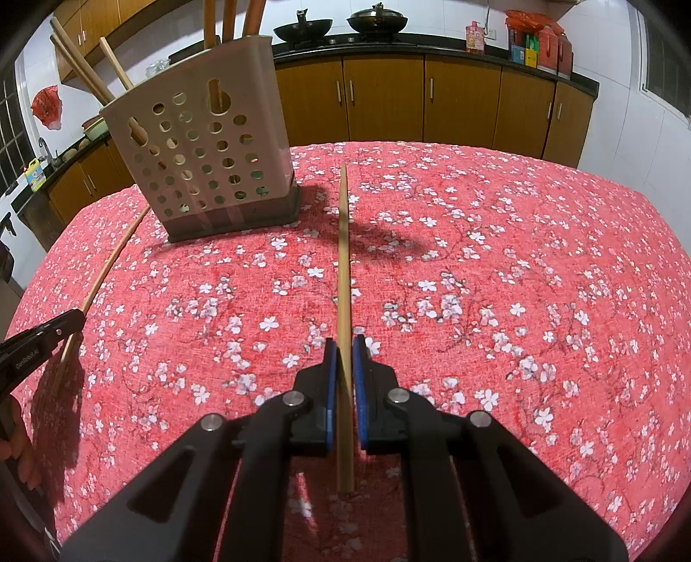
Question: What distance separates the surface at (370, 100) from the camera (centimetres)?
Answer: I'd estimate 102.6 cm.

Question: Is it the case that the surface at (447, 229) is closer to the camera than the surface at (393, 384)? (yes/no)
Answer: No

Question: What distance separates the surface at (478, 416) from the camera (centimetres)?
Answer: Close to 6.3 cm.

